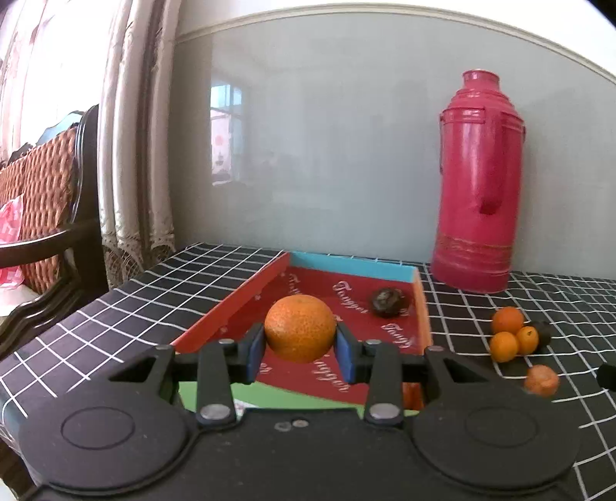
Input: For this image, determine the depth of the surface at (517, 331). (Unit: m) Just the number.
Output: 0.242
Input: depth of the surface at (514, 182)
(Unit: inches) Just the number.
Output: 13.4
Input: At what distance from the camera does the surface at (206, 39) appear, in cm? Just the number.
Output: 52.0
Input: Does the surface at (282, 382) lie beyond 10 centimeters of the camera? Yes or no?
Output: Yes
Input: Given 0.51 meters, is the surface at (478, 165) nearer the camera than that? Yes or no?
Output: Yes
